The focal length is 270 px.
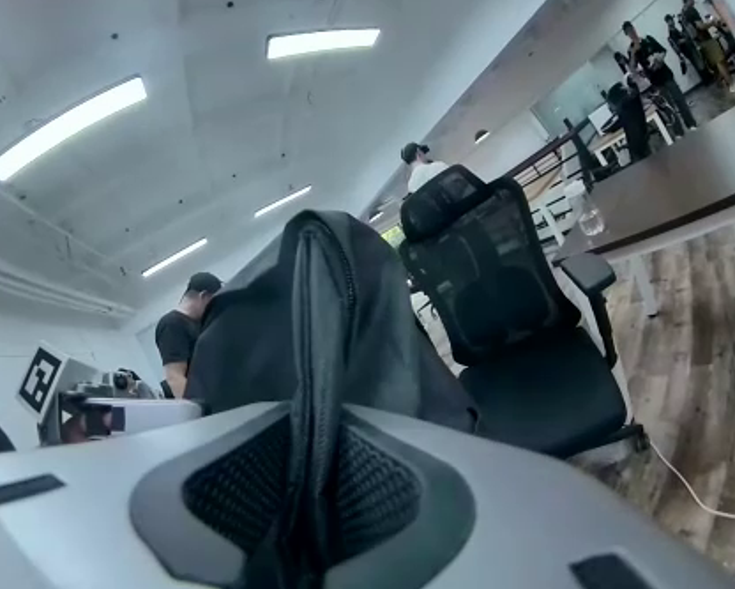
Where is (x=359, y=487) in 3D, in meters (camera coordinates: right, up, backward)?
(-0.001, -0.071, -0.089)

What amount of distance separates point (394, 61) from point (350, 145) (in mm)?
1779

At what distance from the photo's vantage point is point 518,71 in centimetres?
364.1

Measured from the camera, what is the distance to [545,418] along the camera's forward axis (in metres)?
0.648

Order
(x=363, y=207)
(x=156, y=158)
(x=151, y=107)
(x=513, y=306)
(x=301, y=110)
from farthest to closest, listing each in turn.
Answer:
(x=363, y=207) → (x=301, y=110) → (x=156, y=158) → (x=151, y=107) → (x=513, y=306)

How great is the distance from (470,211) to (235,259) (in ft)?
16.088

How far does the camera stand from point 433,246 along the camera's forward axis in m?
1.071

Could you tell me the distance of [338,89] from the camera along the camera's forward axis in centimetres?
330.7

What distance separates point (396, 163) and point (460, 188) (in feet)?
12.666

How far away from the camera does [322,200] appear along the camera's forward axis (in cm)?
546.6

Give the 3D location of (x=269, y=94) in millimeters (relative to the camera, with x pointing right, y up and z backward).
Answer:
(-1202, 2638, -2813)

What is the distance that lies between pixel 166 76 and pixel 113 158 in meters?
1.175

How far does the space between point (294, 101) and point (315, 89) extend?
1.192 feet

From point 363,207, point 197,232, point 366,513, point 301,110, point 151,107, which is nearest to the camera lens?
point 366,513

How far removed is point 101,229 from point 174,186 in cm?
132.0

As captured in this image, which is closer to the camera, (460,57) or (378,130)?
(460,57)

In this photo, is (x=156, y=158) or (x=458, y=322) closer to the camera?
(x=458, y=322)

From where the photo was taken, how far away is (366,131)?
4327mm

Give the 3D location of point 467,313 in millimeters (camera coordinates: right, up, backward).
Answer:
(392, -78, -1047)

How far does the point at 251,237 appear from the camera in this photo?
491.8 cm

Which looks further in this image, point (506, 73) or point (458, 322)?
point (506, 73)

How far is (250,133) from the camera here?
3.312 metres

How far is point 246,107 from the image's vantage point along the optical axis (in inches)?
108.91
